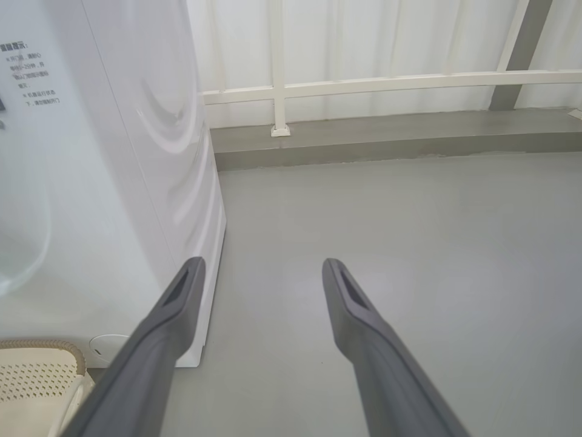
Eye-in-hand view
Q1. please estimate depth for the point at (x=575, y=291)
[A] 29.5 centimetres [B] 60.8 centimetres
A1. B

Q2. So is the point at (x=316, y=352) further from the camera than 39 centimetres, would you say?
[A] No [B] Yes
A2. B

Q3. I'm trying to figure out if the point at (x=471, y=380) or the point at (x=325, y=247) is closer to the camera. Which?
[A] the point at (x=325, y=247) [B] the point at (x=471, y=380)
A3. B

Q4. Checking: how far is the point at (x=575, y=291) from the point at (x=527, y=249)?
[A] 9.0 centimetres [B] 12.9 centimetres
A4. B

